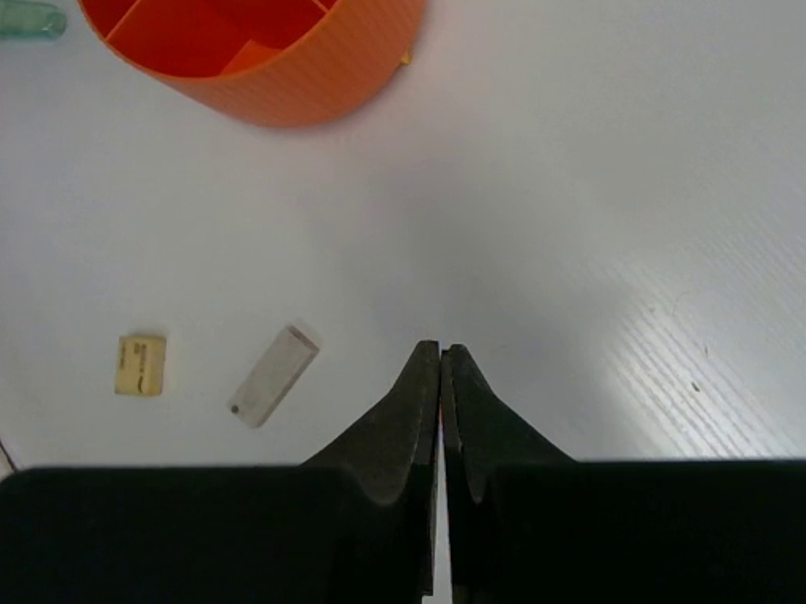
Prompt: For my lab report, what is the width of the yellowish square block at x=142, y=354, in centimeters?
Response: 2.4 centimeters

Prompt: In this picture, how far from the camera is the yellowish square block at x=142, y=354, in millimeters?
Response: 345 millimeters

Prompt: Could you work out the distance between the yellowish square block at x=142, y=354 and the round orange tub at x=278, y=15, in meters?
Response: 0.198 meters

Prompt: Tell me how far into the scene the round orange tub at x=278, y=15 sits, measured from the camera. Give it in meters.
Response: 0.283 meters

